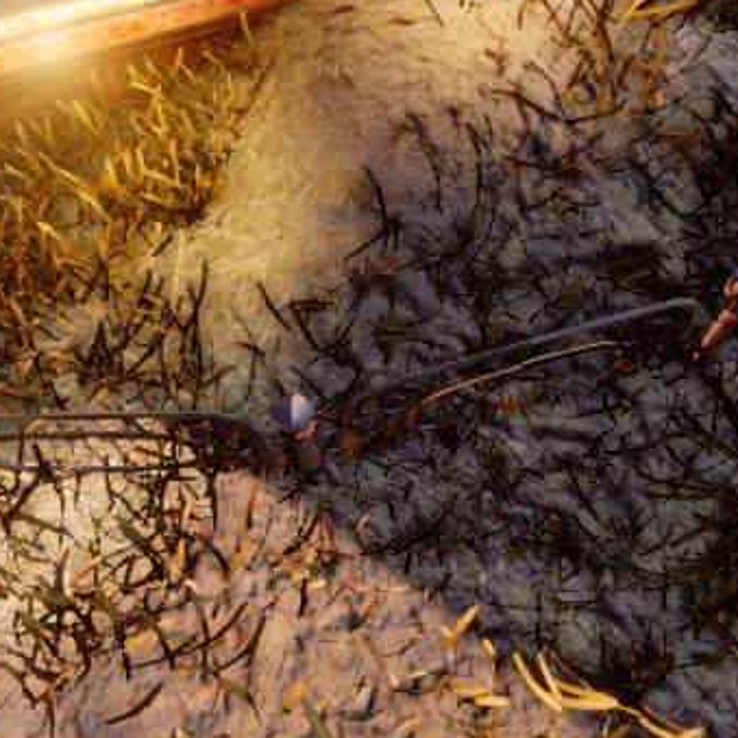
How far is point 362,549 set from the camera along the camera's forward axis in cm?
318

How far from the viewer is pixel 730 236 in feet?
12.1

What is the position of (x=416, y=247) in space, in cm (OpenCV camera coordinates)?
(23, -60, 333)

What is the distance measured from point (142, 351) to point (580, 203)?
7.87 ft

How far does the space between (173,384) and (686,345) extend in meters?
2.58

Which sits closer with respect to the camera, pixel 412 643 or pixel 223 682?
pixel 223 682

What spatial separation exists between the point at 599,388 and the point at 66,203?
11.0ft

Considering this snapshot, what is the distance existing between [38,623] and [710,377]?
3207 mm

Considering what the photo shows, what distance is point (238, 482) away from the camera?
335cm

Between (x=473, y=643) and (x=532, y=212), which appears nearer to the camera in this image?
(x=473, y=643)

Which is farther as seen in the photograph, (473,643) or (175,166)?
(175,166)

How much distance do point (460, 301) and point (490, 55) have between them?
4.86ft

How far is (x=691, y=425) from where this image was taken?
3.47m

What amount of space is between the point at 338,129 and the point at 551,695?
2.93m

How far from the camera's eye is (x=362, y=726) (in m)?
2.84

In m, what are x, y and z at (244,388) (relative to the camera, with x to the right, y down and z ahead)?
(-0.64, 0.09, 3.58)

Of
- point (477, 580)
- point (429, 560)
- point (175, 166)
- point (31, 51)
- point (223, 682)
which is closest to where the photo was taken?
point (223, 682)

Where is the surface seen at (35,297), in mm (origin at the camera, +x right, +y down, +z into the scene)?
(-1899, -420, 3898)

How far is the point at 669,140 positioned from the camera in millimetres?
3562

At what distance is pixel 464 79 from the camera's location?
3.71 meters

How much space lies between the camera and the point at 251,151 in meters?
3.98

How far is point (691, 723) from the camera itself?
9.80 ft

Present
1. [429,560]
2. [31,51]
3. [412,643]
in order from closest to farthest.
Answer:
[412,643] → [429,560] → [31,51]
